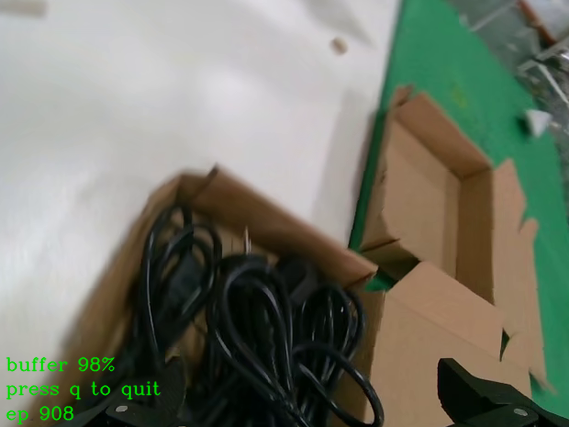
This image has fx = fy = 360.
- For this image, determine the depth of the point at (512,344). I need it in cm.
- Roughly 40.2 centimeters.
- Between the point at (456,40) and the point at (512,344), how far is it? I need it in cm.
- Roughly 65.1 centimeters.
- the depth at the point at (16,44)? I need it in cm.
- Roughly 26.9 centimeters.
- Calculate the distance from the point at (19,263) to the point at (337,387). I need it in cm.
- Roughly 25.5 centimeters.
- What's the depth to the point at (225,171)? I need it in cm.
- Roughly 26.3 centimeters.
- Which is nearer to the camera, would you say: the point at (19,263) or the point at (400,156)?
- The point at (19,263).
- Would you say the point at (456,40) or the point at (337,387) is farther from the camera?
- The point at (456,40).
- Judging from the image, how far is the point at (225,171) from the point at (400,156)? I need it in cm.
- Roughly 31.3 centimeters.
